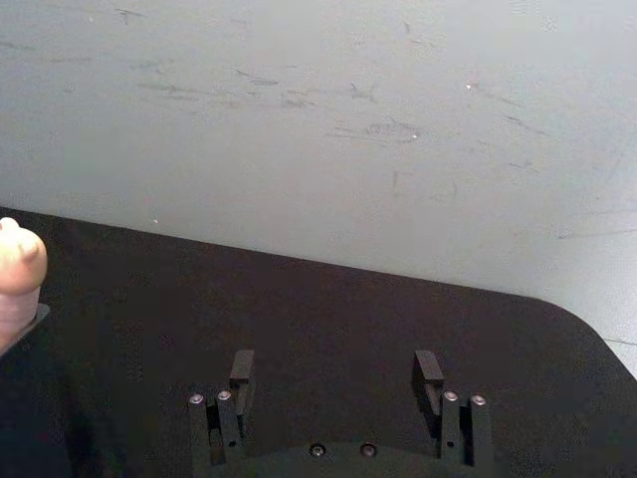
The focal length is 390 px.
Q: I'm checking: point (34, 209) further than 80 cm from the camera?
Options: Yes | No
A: No
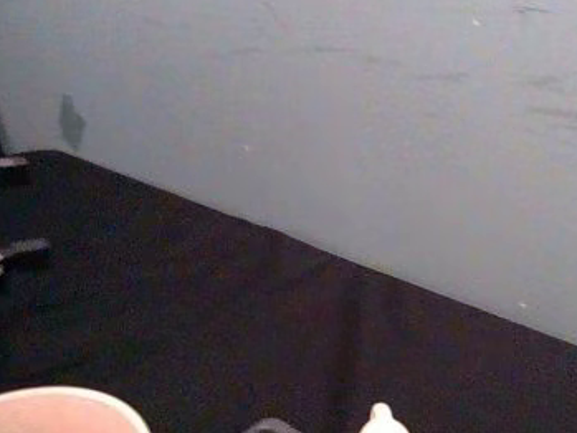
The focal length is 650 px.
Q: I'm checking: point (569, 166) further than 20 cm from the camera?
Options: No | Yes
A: Yes
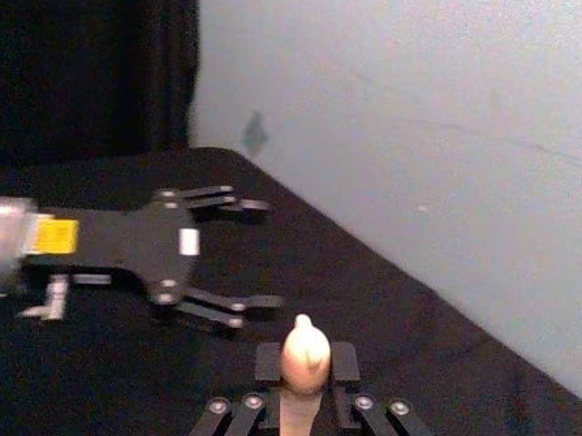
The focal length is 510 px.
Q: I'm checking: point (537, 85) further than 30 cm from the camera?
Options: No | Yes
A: Yes
